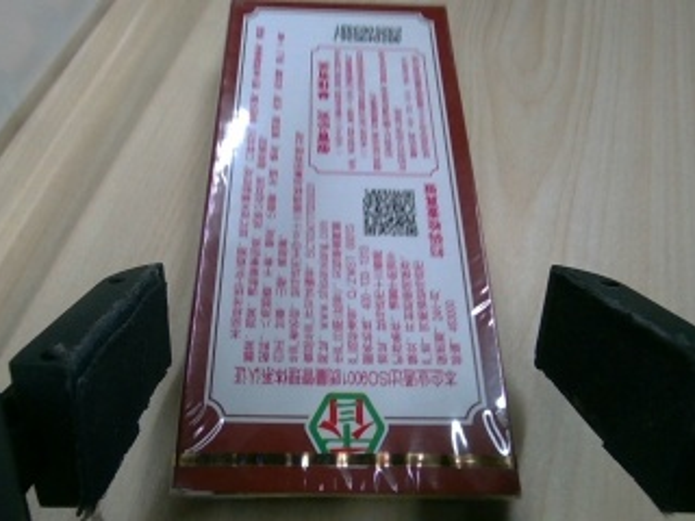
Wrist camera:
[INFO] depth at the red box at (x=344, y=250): 9.5 cm
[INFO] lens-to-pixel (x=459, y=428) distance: 8.3 cm
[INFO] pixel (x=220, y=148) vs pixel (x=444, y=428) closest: pixel (x=444, y=428)
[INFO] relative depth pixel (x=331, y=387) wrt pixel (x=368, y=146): -2.3 cm
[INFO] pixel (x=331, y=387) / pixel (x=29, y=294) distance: 8.0 cm
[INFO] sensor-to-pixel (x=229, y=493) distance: 7.6 cm
